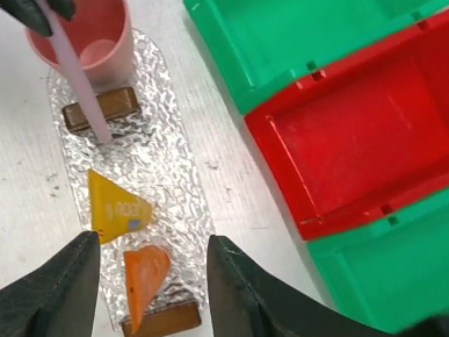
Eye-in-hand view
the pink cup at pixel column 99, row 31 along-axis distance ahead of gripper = 30 centimeters.
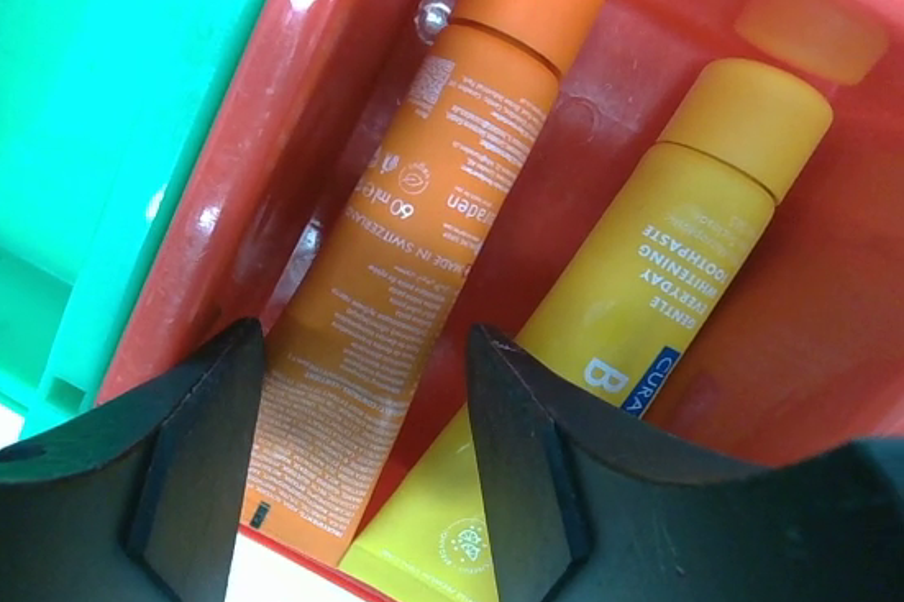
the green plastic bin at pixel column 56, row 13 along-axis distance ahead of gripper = 8 centimeters.
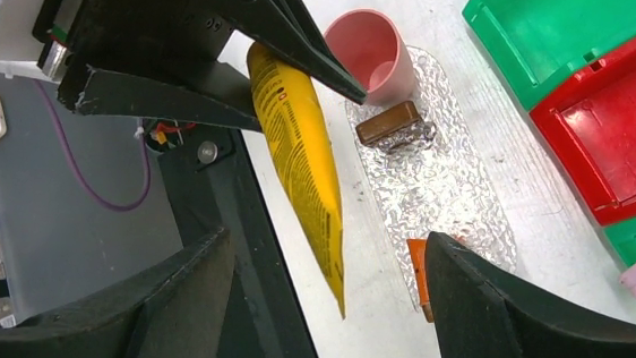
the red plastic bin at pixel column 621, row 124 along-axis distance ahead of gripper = 22 centimeters.
